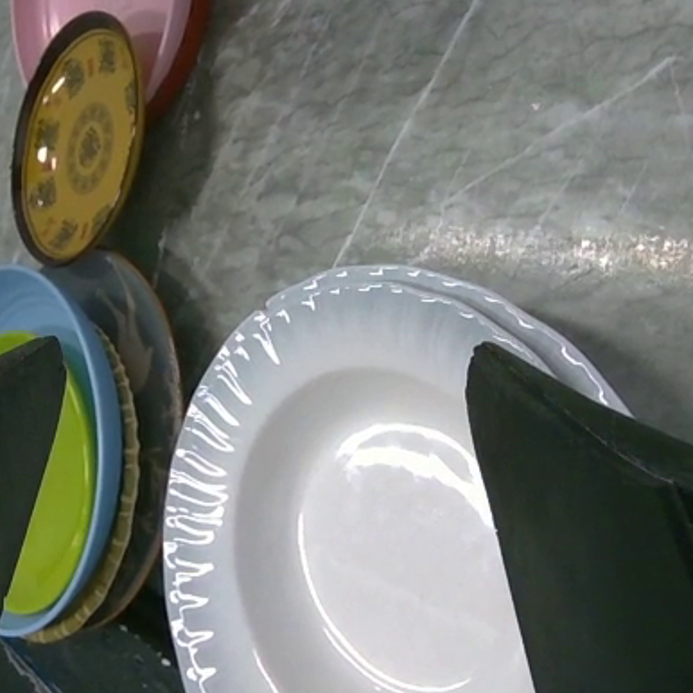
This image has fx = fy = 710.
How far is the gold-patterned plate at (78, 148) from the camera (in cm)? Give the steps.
Physical size ≈ 14.8 cm
Edge pixels: (59, 264), (98, 12)
Apparent size = √((98 − 59)² + (264 − 12)²) = 255 px
Distance from the camera = focal length × physical size ÷ apparent size = 710 × 14.8 ÷ 255 = 41.2 cm
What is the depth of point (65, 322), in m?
0.39
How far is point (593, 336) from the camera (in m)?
0.23
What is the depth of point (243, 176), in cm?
36.5
